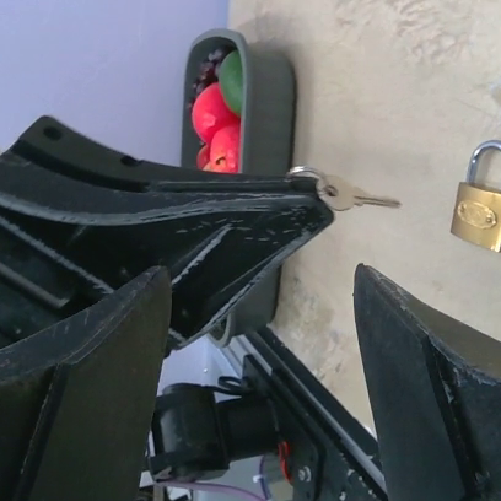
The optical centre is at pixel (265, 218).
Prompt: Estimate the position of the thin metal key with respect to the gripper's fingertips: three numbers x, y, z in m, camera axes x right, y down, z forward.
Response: [0.027, -0.027, 0.023]

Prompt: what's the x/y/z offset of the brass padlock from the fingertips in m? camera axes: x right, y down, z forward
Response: [0.121, -0.020, 0.111]

